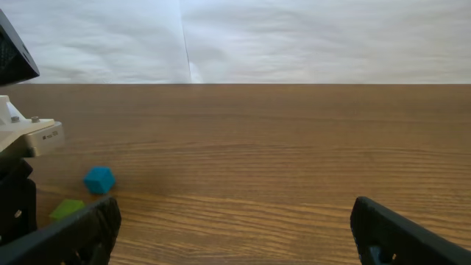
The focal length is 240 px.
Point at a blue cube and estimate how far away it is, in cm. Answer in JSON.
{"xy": [98, 179], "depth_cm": 33.1}
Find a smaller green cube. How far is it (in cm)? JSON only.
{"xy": [69, 206], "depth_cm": 28.7}
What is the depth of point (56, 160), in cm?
41.4
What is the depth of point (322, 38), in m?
0.54
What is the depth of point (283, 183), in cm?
33.8
